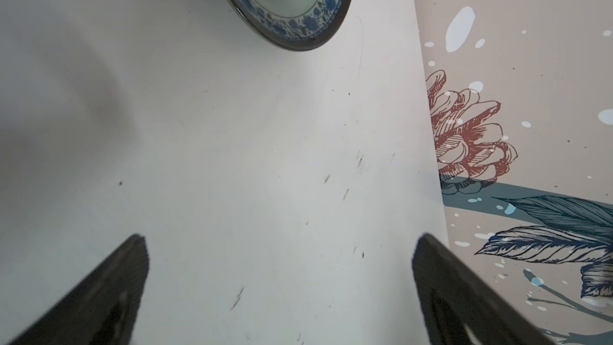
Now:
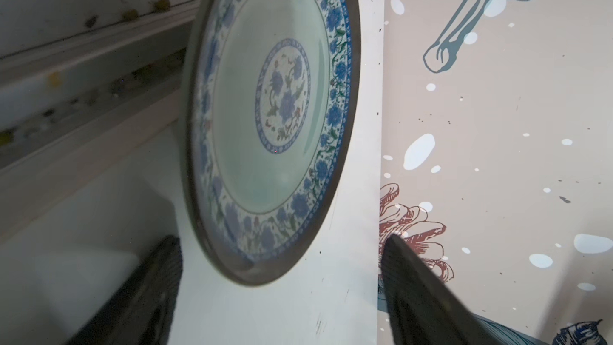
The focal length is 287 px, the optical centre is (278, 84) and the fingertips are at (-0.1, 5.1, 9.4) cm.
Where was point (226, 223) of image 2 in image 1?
out of view
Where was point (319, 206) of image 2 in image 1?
[328, 27]
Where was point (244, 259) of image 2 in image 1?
[259, 23]
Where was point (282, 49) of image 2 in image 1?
out of view
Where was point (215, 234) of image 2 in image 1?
out of view
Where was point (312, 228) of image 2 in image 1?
[323, 37]
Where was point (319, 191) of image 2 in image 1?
[329, 18]
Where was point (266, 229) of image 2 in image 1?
[279, 25]
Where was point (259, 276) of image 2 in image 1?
[281, 40]
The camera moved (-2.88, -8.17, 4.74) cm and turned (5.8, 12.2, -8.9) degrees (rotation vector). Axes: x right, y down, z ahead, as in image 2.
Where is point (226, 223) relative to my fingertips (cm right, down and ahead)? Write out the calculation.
Match in image 1: out of view, so can't triangulate
Depth ≈ 10.4 cm
Right of the camera ≈ -1.9 cm
Down from the camera ≈ 4.7 cm
From the fingertips = (right, down, depth) - fingertips = (-1.9, 4.7, 10.4) - (-0.1, 5.1, 9.4) = (-1.8, -0.4, 1.0) cm
Is that point where the fingertips would close? maybe
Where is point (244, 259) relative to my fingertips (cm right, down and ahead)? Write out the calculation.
Match in image 1: (259, 23)
Lens distortion: small
With the camera's turn undone = (259, 23) rotated by (-5.8, -12.2, 8.9) degrees = (205, 44)
Disparity in y = 44 - 259 = -215 px
Pixels from centre = 44 - 84 = -40 px
Depth = (focal length × move down - pixels from centre × move ahead) / disparity = (287 × (-8.17) - (-40) × 4.74) / (-215) = (-2344.79 - (-189.6)) / (-215) = -2155.19 / (-215) = 10.0 cm
Right of the camera ≈ -1.2 cm
Down from the camera ≈ 5.7 cm
From the fingertips = (right, down, depth) - fingertips = (-1.2, 5.7, 10.0) - (-0.1, 5.1, 9.4) = (-1.1, 0.6, 0.6) cm
Is that point where the fingertips would close? yes
